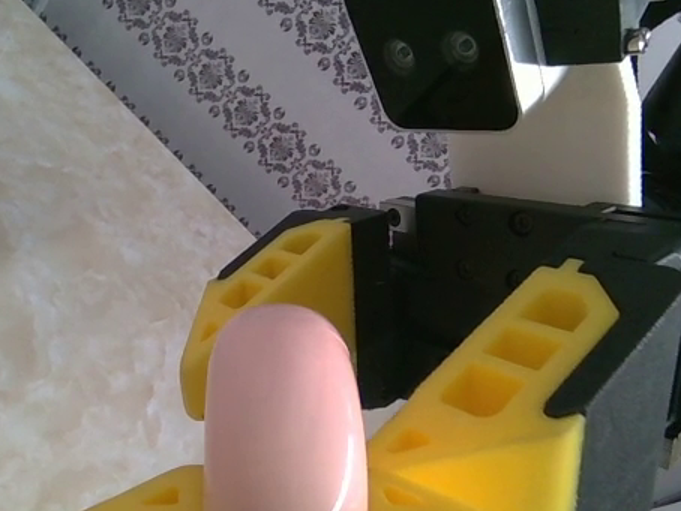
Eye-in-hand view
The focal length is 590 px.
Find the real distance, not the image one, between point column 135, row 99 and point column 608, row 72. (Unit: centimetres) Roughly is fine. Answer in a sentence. They're about 68cm apart.
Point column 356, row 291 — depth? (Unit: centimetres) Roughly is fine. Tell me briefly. 17cm, roughly.
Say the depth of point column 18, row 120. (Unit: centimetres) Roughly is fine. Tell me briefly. 50cm.
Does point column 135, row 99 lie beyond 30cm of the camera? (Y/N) Y
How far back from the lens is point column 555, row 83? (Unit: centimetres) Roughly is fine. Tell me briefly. About 14cm.
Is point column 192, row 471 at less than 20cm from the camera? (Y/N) Y
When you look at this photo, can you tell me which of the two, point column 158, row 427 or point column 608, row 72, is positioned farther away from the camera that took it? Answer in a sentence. I'd go with point column 158, row 427.
